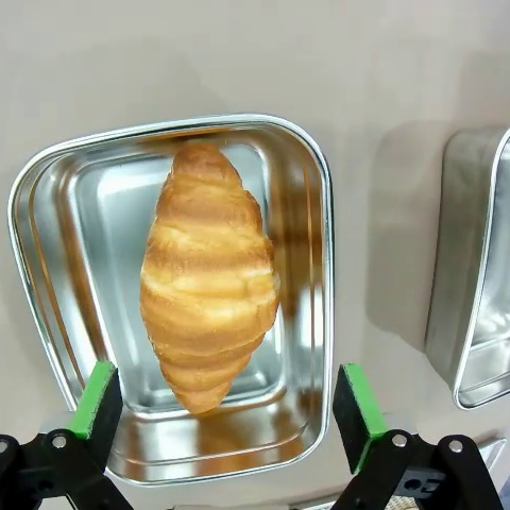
By true physical size, the smaller of the metal container at pixel (84, 197) and the bread is the bread.
Which way the bread moves to reach the metal container at pixel (84, 197), left or right in the image: left.
In image terms, the vertical direction the bread must move to reach the metal container at pixel (84, 197) is up.
